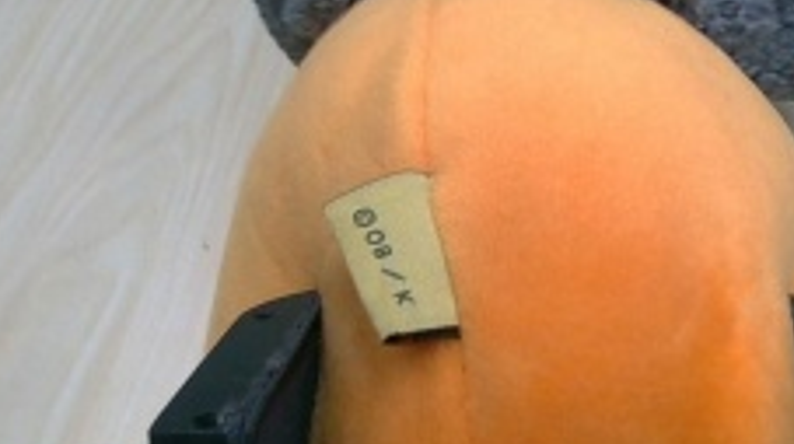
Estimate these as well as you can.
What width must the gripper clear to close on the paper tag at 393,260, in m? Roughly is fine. About 0.01 metres, judging by the image.
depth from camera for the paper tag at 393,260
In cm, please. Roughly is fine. I'd say 8 centimetres.
